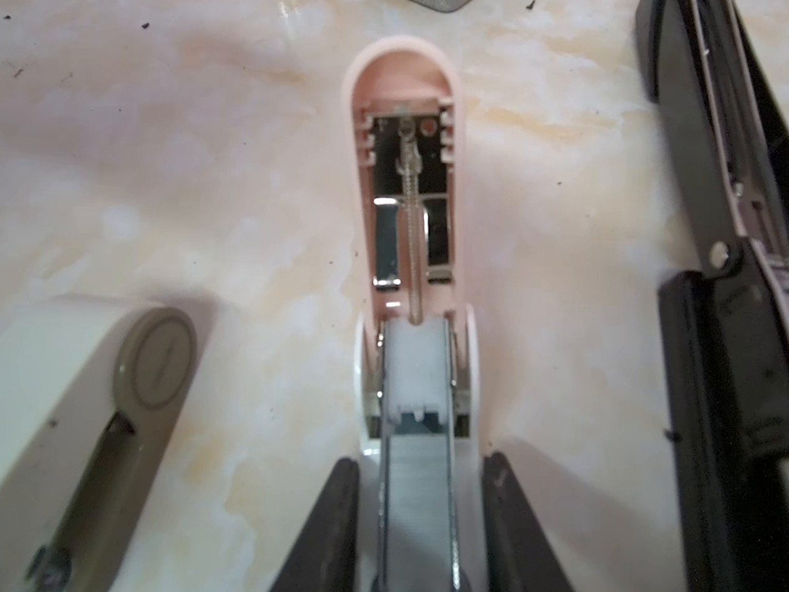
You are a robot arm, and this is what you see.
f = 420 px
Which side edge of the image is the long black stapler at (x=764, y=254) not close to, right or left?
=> left
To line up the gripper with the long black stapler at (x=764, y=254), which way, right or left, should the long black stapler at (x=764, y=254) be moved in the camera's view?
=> left
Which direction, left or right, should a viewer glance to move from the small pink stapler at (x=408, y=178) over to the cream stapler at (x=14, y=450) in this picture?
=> left
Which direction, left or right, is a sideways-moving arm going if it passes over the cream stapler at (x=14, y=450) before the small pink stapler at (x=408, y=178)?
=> right
